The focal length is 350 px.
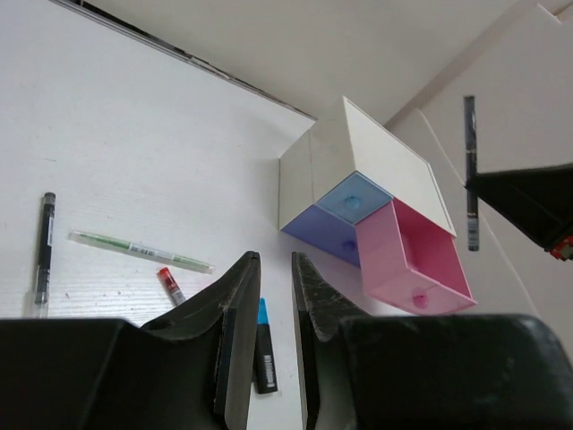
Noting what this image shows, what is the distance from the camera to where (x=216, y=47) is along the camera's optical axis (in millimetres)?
643

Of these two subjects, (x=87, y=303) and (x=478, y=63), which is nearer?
(x=87, y=303)

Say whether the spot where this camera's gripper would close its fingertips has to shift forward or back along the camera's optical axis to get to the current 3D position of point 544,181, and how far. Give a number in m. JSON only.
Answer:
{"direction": "forward", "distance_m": 0.118}

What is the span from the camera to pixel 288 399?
392 millimetres

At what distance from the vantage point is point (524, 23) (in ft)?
2.47

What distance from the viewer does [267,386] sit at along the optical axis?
1.220 feet

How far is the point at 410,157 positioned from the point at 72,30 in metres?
0.54

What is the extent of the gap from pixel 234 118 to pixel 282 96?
8.56 inches

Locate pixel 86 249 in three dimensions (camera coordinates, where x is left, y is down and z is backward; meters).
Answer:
(0.193, 0.028, -0.331)

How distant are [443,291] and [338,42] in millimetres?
532

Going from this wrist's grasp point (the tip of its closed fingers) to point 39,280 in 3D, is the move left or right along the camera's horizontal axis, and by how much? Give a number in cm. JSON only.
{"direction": "left", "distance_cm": 20.1}

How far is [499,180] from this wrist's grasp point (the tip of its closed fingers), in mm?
230

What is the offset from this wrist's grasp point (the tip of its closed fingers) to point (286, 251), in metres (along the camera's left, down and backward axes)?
(-0.002, 0.029, -0.366)

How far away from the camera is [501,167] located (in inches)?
29.63

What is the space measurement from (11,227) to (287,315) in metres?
0.31

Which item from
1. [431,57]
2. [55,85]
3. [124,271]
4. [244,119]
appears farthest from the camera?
[431,57]

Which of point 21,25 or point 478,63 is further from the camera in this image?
point 478,63

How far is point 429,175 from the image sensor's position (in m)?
0.62

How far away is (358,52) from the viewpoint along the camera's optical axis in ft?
2.43

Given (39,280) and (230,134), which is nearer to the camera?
(39,280)

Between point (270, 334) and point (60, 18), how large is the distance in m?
0.50

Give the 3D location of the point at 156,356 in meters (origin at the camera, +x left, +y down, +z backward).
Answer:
(0.017, 0.017, -0.044)

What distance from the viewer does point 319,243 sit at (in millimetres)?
555

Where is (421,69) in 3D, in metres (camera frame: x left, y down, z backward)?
(-0.316, -0.360, -0.831)

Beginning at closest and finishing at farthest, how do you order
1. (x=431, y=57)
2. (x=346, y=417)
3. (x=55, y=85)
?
(x=346, y=417)
(x=55, y=85)
(x=431, y=57)

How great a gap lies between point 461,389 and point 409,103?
100.1 cm

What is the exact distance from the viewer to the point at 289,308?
46.3cm
